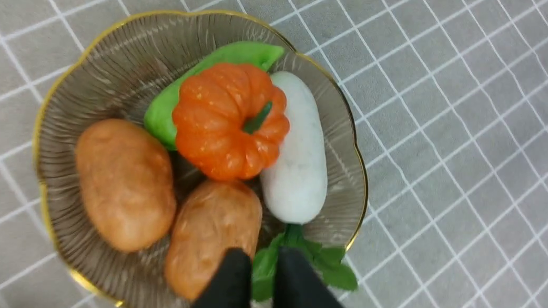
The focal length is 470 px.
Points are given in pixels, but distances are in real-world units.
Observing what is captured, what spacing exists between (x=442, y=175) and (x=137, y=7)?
31.2cm

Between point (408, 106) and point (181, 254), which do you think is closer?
point (181, 254)

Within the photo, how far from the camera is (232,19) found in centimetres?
37.4

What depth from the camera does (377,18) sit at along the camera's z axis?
1.553ft

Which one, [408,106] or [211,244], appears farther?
[408,106]

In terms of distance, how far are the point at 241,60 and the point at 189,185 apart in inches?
4.06

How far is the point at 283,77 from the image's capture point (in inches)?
14.94

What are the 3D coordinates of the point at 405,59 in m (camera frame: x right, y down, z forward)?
(0.129, -0.093, 0.475)

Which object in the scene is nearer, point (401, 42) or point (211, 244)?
point (211, 244)

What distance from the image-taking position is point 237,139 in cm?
29.7

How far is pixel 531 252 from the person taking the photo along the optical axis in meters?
0.476

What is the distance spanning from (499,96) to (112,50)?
0.391 metres

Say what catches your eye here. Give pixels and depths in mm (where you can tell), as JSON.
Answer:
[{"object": "amber glass plate", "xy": [73, 74]}, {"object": "orange pumpkin", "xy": [229, 120], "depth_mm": 292}]

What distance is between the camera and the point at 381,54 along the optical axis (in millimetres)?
465

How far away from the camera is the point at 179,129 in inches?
11.72

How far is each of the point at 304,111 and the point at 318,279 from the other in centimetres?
27.5

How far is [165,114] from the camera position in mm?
329

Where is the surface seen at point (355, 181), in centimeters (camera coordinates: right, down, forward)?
(6.6, 2.2, 38.4)
